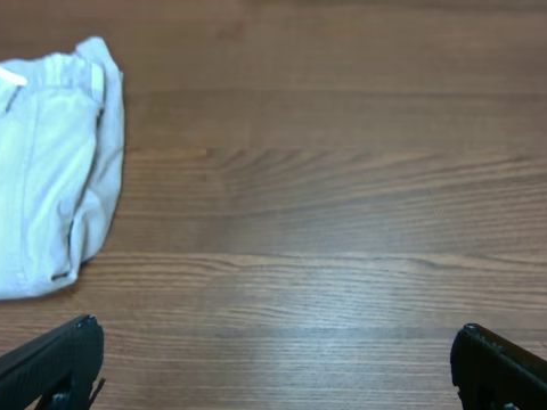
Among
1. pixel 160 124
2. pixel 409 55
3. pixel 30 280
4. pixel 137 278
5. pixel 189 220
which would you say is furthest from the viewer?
pixel 409 55

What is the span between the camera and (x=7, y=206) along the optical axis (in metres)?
0.326

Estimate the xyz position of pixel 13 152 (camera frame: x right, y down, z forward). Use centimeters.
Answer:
(-24.5, -5.0, 35.1)

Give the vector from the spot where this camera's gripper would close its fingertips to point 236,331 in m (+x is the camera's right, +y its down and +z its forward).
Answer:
(-0.035, 0.082, 0.242)

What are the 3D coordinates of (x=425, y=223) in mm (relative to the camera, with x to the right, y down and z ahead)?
(160, 20, 385)

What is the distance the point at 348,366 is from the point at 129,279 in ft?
0.716

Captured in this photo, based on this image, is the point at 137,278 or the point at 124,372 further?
the point at 137,278

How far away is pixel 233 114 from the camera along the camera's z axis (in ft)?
1.437

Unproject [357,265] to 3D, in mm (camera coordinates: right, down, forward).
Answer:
(83, 60, 365)

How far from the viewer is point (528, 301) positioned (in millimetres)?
354

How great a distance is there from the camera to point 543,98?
1.511 ft

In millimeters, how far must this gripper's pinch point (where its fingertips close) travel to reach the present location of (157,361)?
272

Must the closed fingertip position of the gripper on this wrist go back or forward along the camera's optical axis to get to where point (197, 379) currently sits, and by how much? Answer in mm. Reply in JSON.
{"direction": "forward", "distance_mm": 225}

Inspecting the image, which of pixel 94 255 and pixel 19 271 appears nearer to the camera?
pixel 19 271

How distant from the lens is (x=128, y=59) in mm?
469

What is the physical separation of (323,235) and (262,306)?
9.4cm

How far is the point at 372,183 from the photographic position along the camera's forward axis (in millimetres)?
404

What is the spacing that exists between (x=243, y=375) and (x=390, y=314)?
146mm

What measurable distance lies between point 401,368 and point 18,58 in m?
0.563

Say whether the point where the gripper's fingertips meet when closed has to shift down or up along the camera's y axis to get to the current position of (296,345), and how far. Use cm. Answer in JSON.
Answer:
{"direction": "down", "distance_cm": 9.3}

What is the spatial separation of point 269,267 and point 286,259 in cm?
1.9

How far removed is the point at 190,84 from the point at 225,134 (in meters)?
0.086

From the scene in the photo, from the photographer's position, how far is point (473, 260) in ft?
1.214

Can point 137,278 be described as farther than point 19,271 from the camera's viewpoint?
Yes

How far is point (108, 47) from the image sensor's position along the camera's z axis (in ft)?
1.567

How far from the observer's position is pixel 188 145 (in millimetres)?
419

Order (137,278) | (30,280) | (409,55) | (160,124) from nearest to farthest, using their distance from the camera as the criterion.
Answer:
(30,280), (137,278), (160,124), (409,55)
